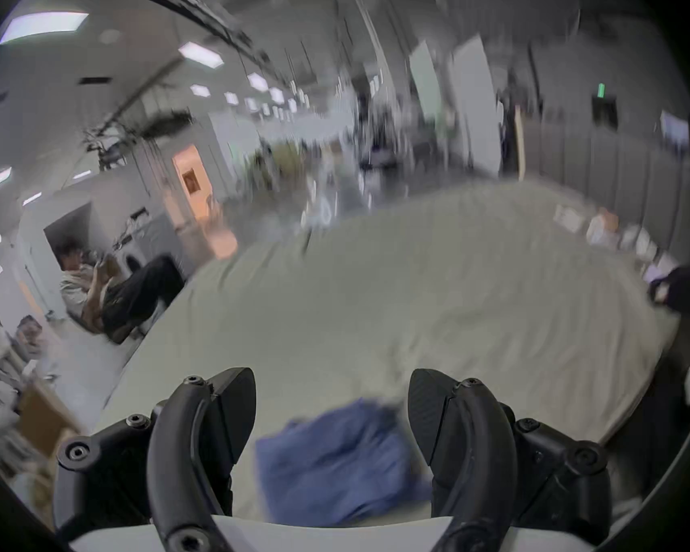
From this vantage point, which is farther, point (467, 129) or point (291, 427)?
point (467, 129)

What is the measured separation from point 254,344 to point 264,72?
7.85 meters

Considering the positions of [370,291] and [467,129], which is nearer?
[370,291]

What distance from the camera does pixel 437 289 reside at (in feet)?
2.06

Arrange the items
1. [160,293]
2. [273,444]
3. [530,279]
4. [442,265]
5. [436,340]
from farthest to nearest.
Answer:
1. [160,293]
2. [442,265]
3. [530,279]
4. [436,340]
5. [273,444]

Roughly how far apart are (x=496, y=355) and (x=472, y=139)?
365.6 centimetres

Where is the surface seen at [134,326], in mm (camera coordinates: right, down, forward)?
(-1286, 329, 999)

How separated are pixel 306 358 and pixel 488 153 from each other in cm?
336.4

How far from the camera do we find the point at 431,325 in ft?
1.70

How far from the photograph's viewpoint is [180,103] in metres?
4.46

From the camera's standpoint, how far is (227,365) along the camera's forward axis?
20.89 inches

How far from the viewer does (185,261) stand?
234.7 cm

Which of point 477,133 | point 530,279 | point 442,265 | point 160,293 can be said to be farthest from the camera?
point 477,133

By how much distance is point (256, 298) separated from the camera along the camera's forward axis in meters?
0.81

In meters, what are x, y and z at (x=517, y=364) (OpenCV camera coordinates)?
(0.349, 0.179, 0.358)

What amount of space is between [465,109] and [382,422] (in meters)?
4.00

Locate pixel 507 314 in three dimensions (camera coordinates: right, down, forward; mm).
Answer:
(398, 98, 473)

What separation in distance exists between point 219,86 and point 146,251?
6382mm

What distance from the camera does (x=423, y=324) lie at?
530 millimetres

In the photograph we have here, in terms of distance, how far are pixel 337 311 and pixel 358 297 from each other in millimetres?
84

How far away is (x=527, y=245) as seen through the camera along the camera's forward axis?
0.69m

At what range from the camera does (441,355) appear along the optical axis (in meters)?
0.44

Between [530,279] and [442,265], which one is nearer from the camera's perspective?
[530,279]
